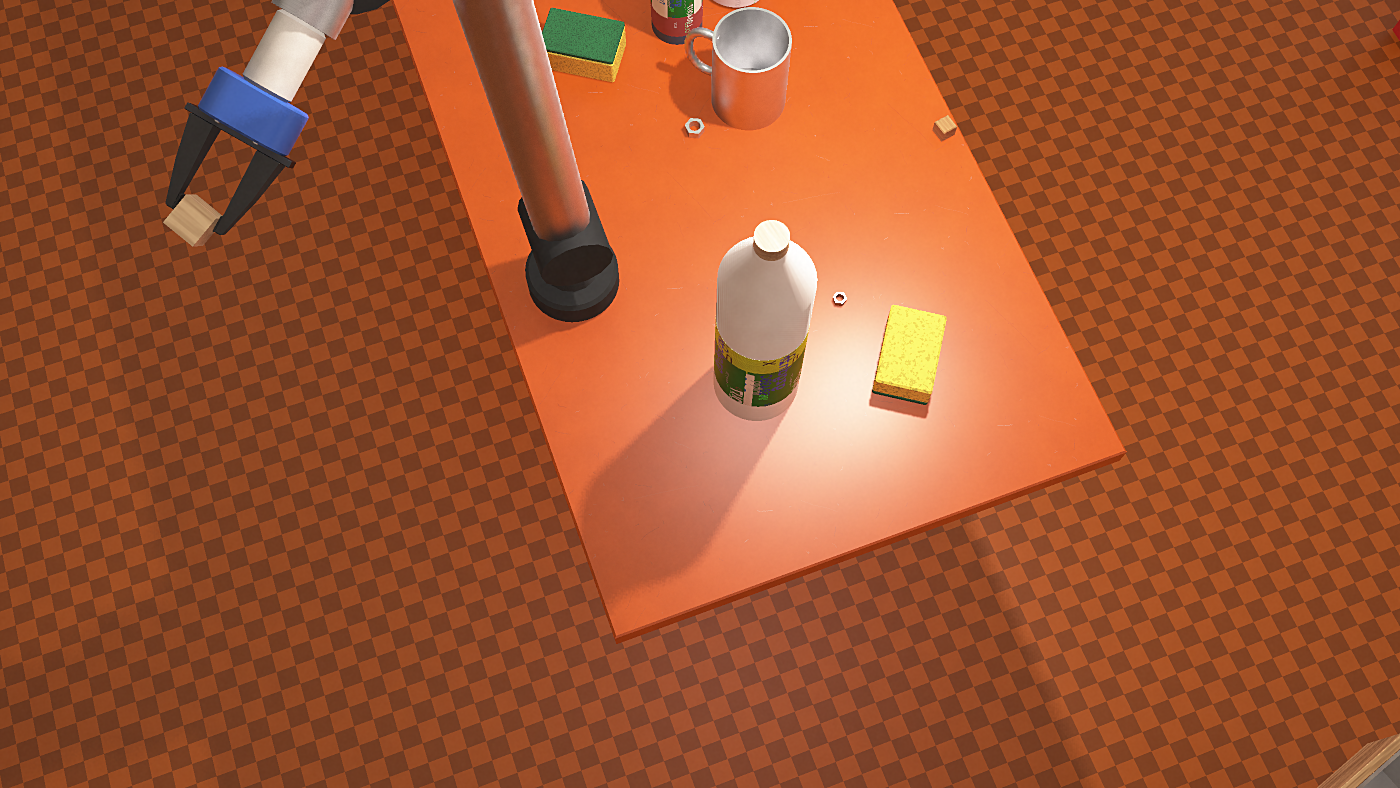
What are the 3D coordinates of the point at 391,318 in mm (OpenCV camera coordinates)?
(-524, -128, 2330)

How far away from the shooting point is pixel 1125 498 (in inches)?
87.21

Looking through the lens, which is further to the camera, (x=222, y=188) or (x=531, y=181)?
(x=222, y=188)

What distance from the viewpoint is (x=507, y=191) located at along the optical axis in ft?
4.93

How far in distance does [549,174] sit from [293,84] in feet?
0.74

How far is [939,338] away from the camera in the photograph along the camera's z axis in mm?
1401

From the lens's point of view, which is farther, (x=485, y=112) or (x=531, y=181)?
(x=485, y=112)

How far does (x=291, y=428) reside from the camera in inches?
88.72

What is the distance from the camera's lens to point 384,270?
7.756 feet

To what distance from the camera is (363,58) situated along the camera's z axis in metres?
2.53

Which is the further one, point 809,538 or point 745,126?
point 745,126

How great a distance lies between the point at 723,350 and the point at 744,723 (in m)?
0.96

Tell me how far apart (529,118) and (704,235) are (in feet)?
1.30

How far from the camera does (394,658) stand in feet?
6.93

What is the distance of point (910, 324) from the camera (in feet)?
4.62

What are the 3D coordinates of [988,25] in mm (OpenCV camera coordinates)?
(539, -689, 2564)

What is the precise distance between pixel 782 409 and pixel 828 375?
0.07 metres

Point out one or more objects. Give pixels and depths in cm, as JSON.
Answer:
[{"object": "nut", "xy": [697, 124], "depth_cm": 153.1}, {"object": "bottle", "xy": [762, 322], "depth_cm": 118.6}]
